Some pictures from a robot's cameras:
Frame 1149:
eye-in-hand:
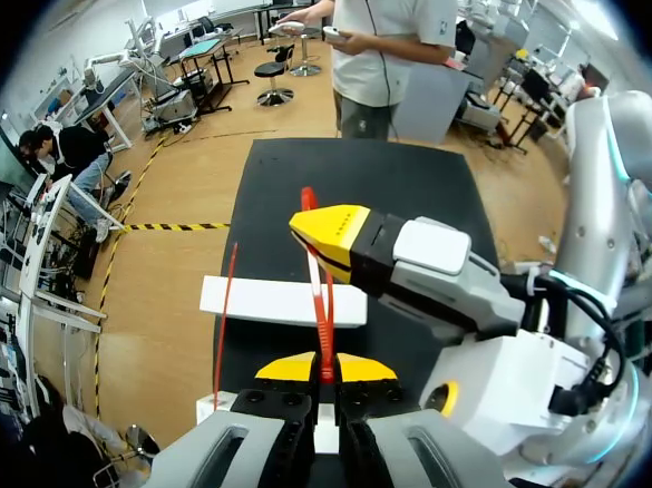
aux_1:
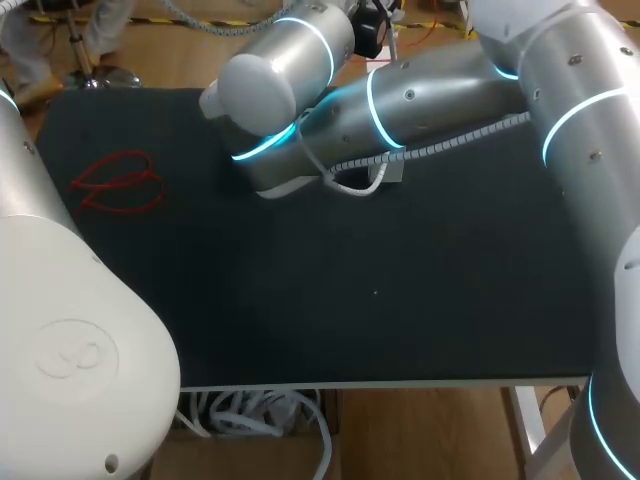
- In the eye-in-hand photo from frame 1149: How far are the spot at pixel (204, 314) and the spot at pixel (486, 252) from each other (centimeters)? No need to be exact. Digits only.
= 135
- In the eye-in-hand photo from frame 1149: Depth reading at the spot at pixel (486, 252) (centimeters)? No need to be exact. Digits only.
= 52
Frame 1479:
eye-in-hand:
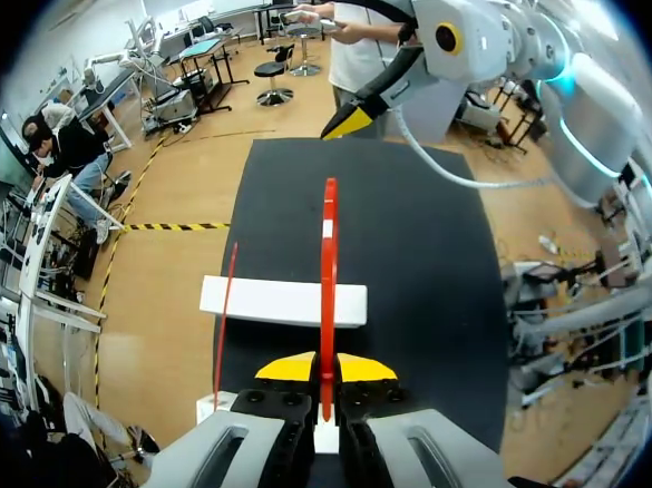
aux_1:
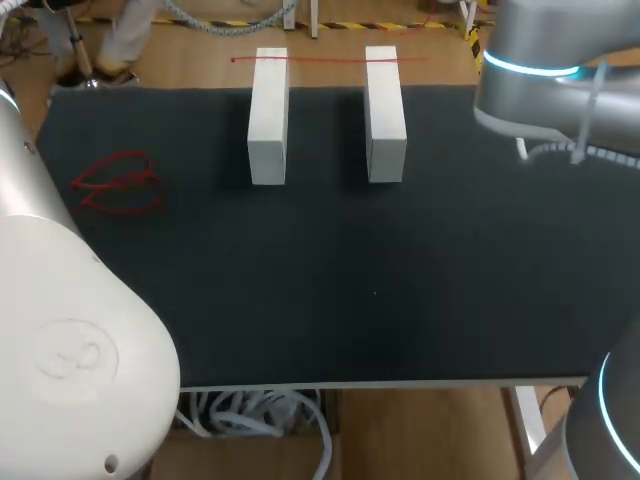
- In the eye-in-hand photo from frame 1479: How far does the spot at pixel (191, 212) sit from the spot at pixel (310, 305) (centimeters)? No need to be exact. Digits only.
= 147
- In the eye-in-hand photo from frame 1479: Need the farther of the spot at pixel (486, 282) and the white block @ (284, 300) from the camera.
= spot at pixel (486, 282)
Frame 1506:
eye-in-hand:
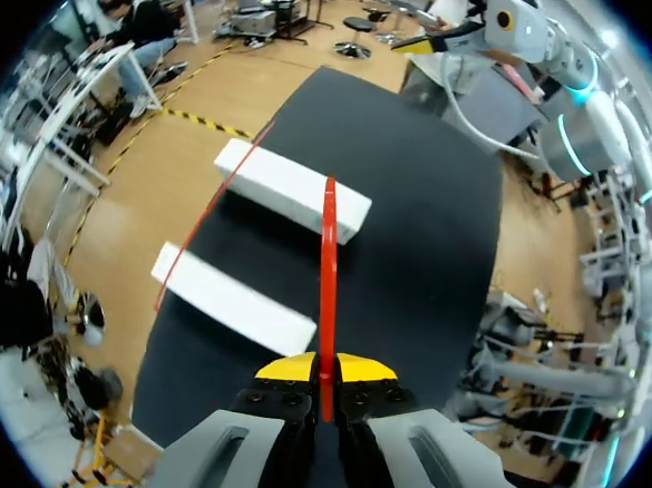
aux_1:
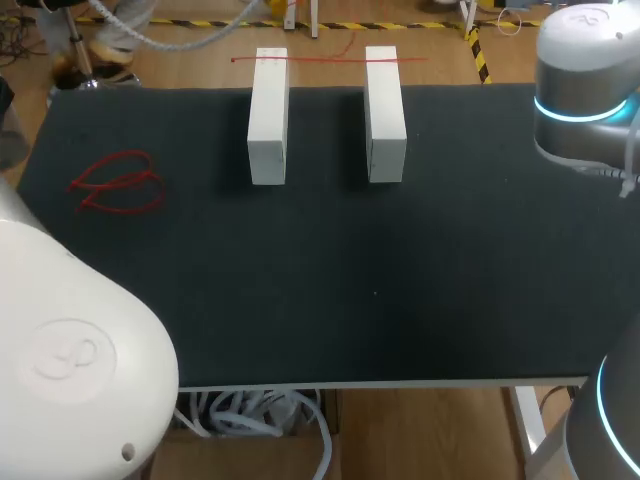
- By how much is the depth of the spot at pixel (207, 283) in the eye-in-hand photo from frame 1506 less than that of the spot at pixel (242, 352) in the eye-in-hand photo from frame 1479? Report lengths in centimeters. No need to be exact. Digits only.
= 11
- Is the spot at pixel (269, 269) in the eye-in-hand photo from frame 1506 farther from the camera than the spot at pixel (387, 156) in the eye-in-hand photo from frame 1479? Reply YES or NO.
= NO
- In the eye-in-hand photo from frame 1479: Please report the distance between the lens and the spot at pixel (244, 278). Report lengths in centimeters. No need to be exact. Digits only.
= 49
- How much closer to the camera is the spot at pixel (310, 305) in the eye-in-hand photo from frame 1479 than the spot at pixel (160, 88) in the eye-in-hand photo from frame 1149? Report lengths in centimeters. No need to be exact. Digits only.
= 122
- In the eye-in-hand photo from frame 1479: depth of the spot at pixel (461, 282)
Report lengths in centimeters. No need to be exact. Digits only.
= 49
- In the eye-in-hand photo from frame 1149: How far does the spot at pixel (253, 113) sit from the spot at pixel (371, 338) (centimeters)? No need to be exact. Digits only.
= 218
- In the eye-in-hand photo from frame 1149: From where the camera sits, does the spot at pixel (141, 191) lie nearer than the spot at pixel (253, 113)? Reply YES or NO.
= YES
